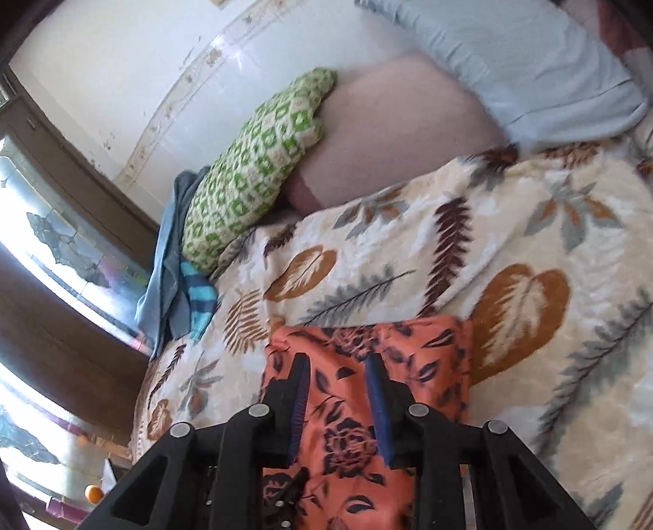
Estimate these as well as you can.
What's the camera depth reading for the spot at <342, 346>?
=> 27.5cm
What's the camera depth reading for the spot at <299, 230>?
=> 58.0cm
What's the camera depth reading for the spot at <432, 277>?
=> 32.6cm
What's the camera depth reading for the spot at <496, 156>?
=> 34.3cm
What's the camera depth reading for the spot at <345, 195>?
=> 58.3cm
What's the camera depth reading for the spot at <199, 378>?
=> 47.0cm
Along the viewing direction, how far away is the spot at <430, 233>?
=> 35.6cm
